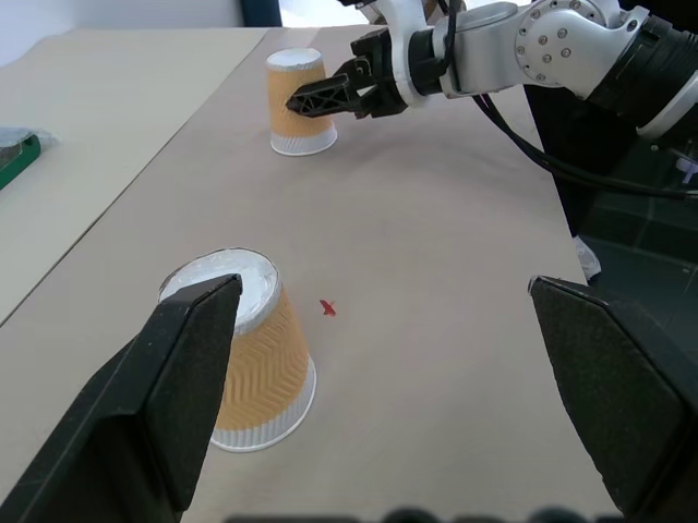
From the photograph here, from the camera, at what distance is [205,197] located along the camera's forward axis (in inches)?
15.32

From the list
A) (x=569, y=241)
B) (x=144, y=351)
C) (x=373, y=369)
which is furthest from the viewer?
(x=569, y=241)

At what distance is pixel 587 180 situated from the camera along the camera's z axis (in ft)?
1.185

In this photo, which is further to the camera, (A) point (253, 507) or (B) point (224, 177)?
(B) point (224, 177)

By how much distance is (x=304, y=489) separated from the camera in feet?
0.669

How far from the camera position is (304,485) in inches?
8.07

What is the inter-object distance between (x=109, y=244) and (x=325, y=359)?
21.5 centimetres

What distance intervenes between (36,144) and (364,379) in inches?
17.93

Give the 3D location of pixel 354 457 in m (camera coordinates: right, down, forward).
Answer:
(0.003, 0.097, 0.213)

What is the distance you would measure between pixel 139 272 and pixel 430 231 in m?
0.223

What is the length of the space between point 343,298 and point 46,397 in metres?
0.186

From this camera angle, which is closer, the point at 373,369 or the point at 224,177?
the point at 373,369

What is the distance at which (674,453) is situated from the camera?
0.061m

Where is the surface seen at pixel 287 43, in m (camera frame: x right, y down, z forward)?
(-0.099, -0.353, 0.697)

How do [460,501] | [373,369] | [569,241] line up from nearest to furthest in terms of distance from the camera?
[460,501], [373,369], [569,241]

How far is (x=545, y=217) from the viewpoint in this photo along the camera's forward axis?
1.111 ft

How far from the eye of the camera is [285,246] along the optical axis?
0.334 metres

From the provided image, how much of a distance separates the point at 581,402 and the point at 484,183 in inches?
12.57

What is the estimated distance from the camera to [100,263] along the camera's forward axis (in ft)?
1.098

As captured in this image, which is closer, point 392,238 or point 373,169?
point 392,238

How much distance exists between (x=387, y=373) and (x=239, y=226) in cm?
18.2

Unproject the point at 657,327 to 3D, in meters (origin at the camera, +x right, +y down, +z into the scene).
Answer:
(0.051, 0.011, 0.071)

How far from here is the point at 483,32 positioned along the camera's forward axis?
30.8cm
